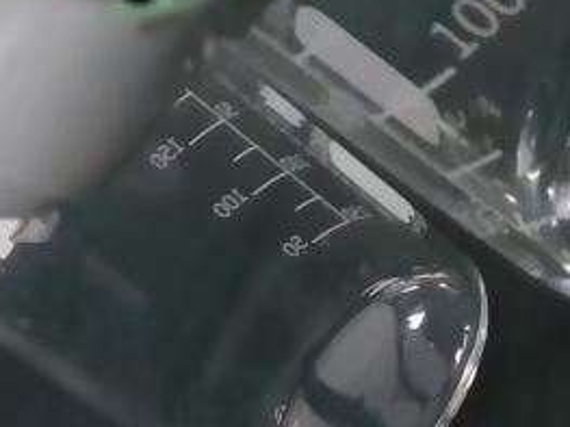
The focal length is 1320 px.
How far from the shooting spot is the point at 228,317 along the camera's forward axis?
10.03 inches

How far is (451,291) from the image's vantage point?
0.25 metres

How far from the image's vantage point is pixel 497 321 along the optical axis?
247mm

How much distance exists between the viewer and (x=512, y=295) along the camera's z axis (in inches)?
9.76

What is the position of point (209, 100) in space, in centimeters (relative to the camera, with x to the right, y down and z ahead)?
(-1.4, -2.1, 24.5)

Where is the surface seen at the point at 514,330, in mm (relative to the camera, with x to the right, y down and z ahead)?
(42, 21, 241)

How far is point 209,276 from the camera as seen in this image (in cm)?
25.0

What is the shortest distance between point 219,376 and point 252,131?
4.8 centimetres

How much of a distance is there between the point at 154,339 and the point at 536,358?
0.07 metres

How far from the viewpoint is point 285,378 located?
26.7 centimetres

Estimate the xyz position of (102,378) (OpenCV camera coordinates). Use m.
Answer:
(-0.033, 0.030, 0.238)

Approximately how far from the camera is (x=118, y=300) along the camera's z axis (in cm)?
23.7

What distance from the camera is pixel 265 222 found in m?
0.26

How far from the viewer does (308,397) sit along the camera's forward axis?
0.874 ft

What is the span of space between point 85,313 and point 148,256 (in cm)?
1.6
